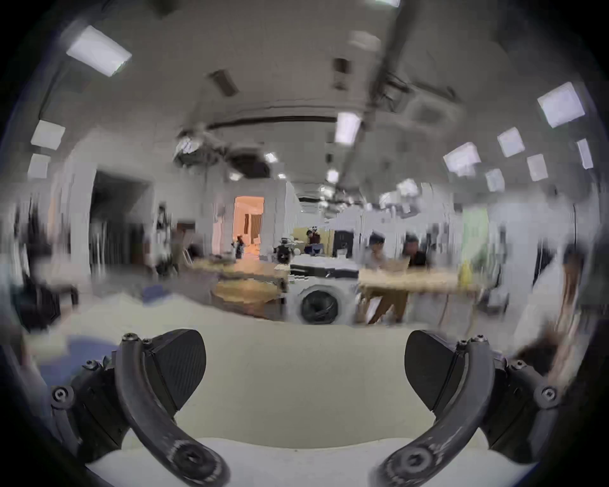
1. Estimate the distance between the camera and the point at column 272, row 353. Measure in m. Leave out the unit.
0.67
2. Estimate the distance between the camera and the point at column 190, row 215. Measure in m. Leave out the unit.
5.11
3. Estimate the distance between the camera and the point at column 170, row 159. Measure in m. Leave out the unit.
3.95
4. Estimate the distance between the camera and the point at column 211, row 247. Measure in m. Leave out the unit.
5.74
5. Estimate the distance between the camera and the point at column 408, row 240. Measure in m. Leave out the unit.
2.39
6. Estimate the distance between the camera and the point at column 410, row 279. Measure in m. Leave out the unit.
1.61
